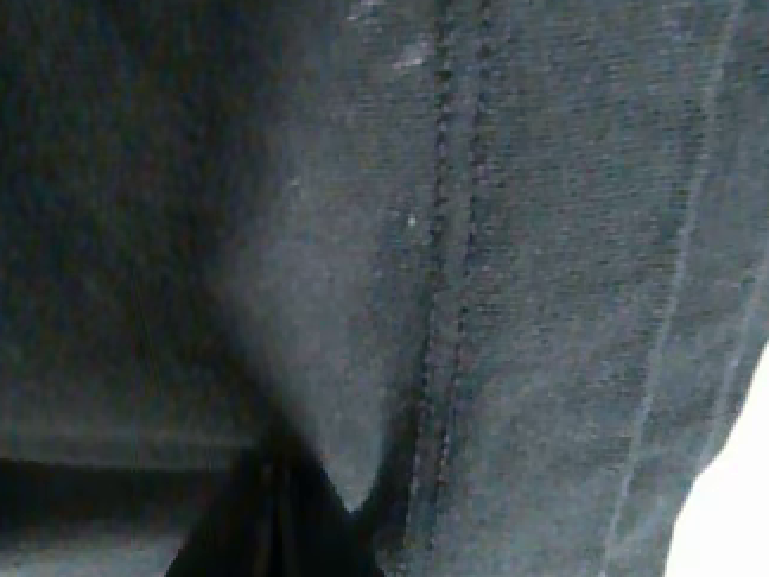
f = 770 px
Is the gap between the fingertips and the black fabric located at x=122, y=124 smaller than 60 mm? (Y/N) Y.
